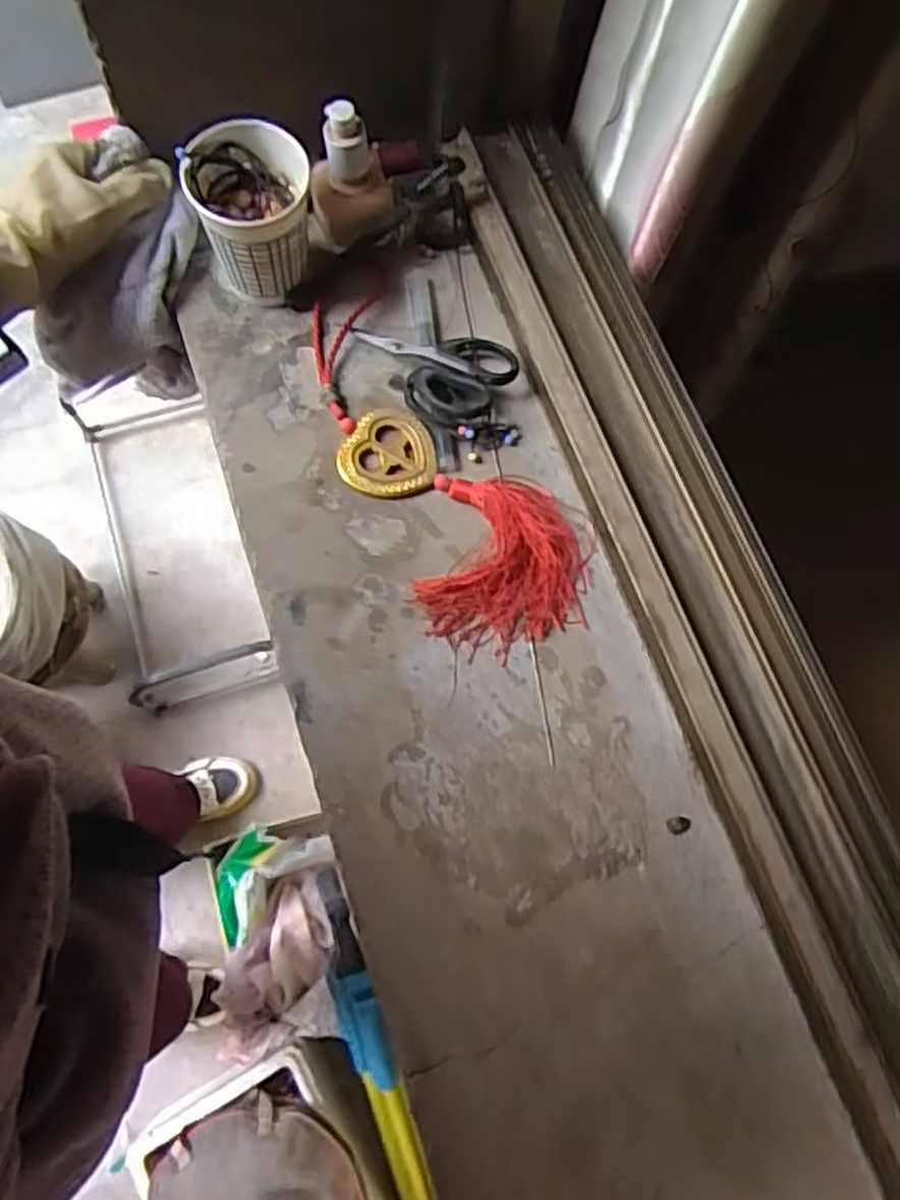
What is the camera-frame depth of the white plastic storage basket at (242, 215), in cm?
49.4
